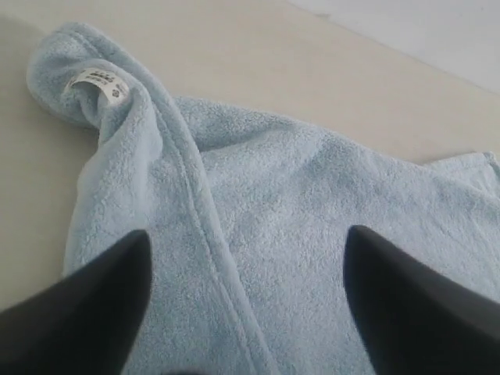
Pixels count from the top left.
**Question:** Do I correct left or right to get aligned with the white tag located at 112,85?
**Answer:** left

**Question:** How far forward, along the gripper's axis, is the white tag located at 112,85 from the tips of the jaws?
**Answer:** about 19.8 cm

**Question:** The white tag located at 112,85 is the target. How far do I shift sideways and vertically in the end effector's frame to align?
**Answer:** left 10.6 cm; up 2.9 cm

